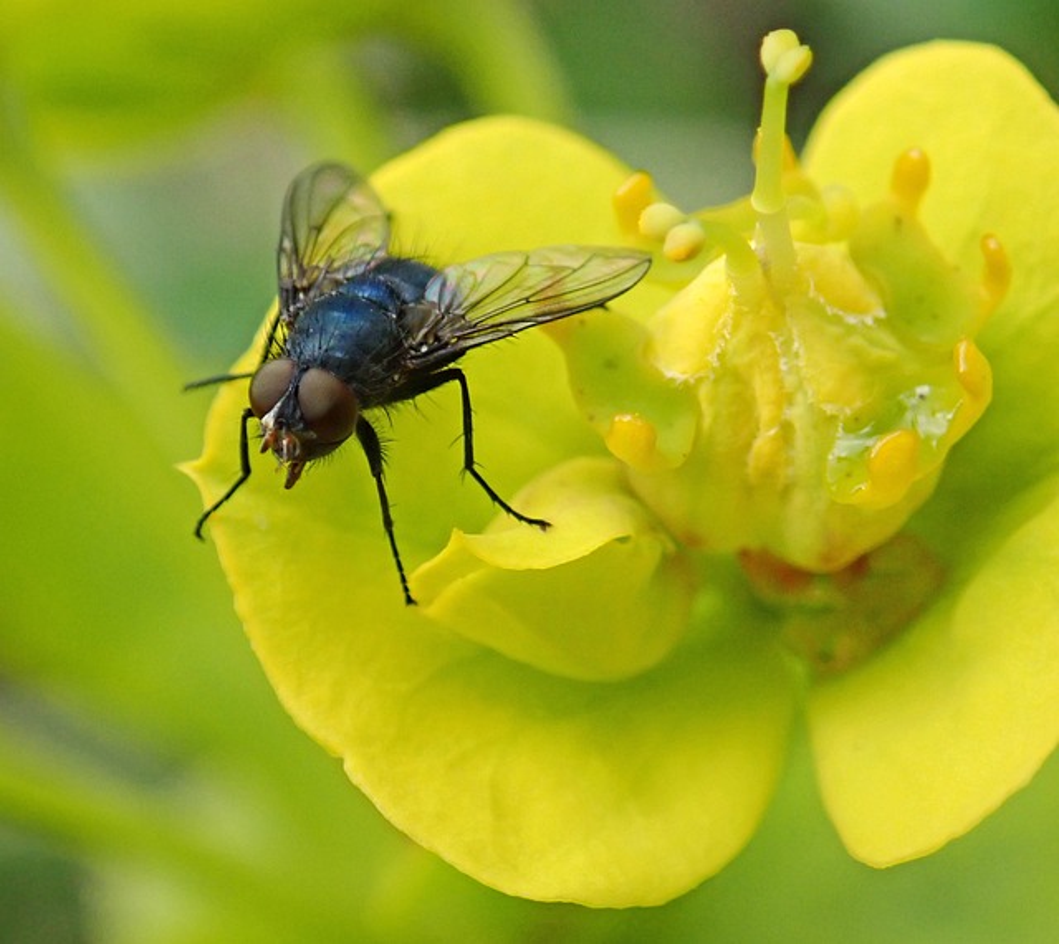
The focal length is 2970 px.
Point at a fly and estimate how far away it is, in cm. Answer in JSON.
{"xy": [391, 329], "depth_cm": 5.6}
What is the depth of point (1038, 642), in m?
0.05
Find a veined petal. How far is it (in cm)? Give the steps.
Location: (445, 688)
Edge pixels: (379, 172), (584, 900)
Size in the image = √((584 - 379)² + (900 - 172)²) = 756 px
Actual size ≈ 1.3 cm
Distance = focal length · actual size / size in the image = 2970 · 1.3 / 756 = 5.1 cm
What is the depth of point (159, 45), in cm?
7.0
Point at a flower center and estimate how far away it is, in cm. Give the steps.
Location: (806, 377)
Edge pixels: (786, 30), (816, 660)
Size in the image = √((816 - 786)² + (660 - 30)²) = 631 px
Actual size ≈ 1.1 cm
Distance = focal length · actual size / size in the image = 2970 · 1.1 / 631 = 5.2 cm
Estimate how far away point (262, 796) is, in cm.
7.1
